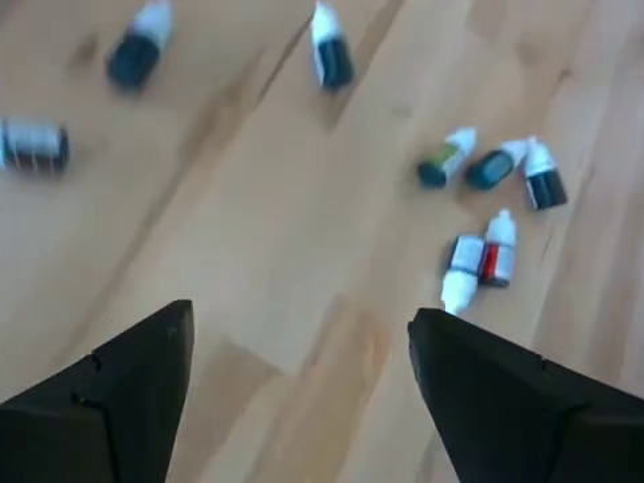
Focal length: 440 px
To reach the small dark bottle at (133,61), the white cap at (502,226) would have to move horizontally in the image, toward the left.
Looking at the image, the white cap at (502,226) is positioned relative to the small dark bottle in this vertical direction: down.
